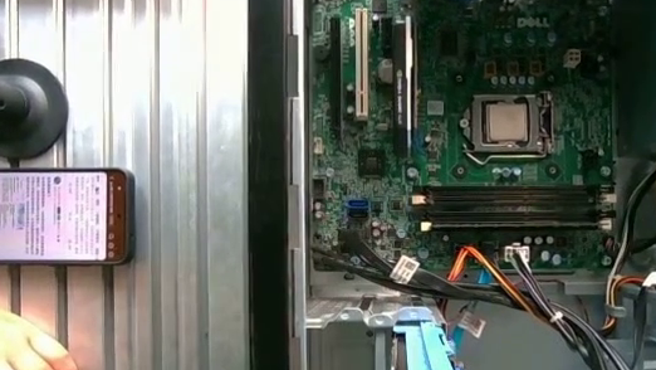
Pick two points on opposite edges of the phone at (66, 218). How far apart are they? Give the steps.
Real size ≈ 7.7 cm
Edges: (66, 169), (66, 263)
Size in the image = 263 - 169 = 94 px
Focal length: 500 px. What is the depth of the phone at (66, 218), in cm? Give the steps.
Distance = focal length * real size / size in the image = 500 * 7.7 / 94 = 41.0 cm
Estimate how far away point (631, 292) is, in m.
0.364
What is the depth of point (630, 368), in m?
0.326
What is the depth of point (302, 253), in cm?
25.2
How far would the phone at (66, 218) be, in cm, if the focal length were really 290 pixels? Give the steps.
Distance = focal length * real size / size in the image = 290 * 7.7 / 94 = 23.8 cm
